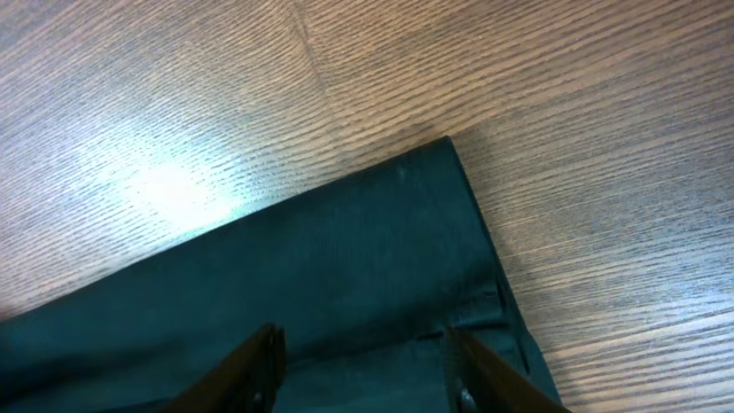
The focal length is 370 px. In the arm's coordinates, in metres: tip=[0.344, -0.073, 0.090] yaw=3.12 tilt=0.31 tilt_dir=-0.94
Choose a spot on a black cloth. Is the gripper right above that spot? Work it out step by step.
Black cloth: at (358, 264)
Where the gripper would land: (400, 240)
Offset right in the picture: about -0.022 m
Offset up in the picture: about -0.015 m
Picture right, in the arm's axes = (cos(yaw), sin(yaw)) = (cos(3.12), sin(3.12)) = (-1.000, 0.022)
Picture up, in the arm's axes = (-sin(yaw), cos(yaw)) = (-0.022, -1.000)
Move = offset right * picture right + offset up * picture up = -0.022 * (-1.000, 0.022) + (-0.015) * (-0.022, -1.000) = (0.022, 0.015) m
New position = tip + move = (0.344, -0.073) + (0.022, 0.015) = (0.366, -0.058) m
Distance to move = sqrt(0.022^2 + 0.015^2) = 0.027 m
Lined up (within 0.02 m)? 0.027 >= 0.02, so no
